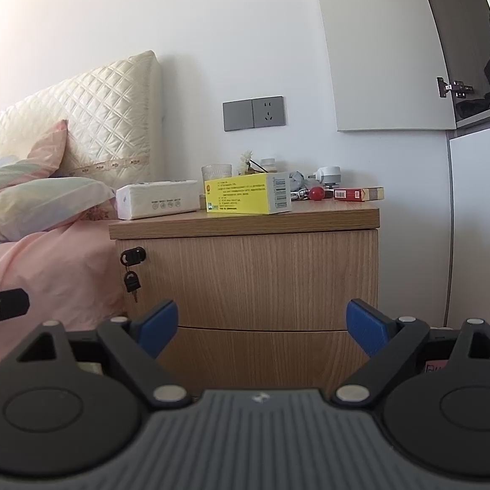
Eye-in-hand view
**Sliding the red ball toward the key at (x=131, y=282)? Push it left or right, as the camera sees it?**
left

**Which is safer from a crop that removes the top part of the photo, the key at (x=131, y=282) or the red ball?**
the key

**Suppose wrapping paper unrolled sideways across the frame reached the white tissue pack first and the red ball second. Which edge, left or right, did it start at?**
left

